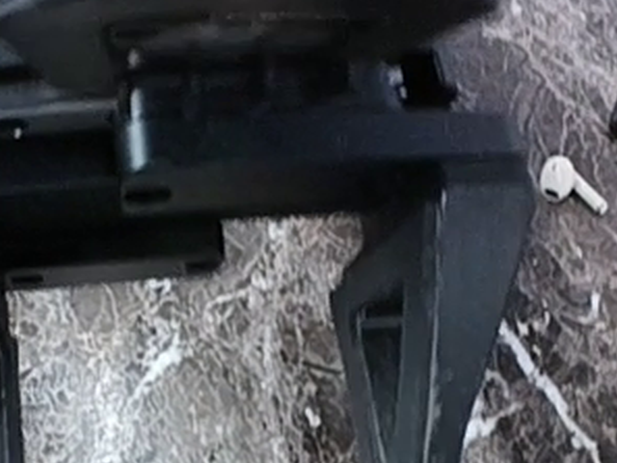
Question: Pixel (464,366) and pixel (271,239): distance, in millimetres?
Answer: approx 193 mm

Question: If I'm looking through this camera, how far away is pixel (478,437), in millimetres?
Answer: 246 mm, roughly.

Question: Quick one: pixel (464,366) nearer the lens than pixel (271,239)? Answer yes or no.
Answer: yes

Question: Pixel (327,187) closer than pixel (553,167)? Answer yes or no.
Answer: yes

Question: how much deeper in the frame is pixel (557,131) than pixel (510,189)
Answer in millimetres.
Answer: My estimate is 203 mm.

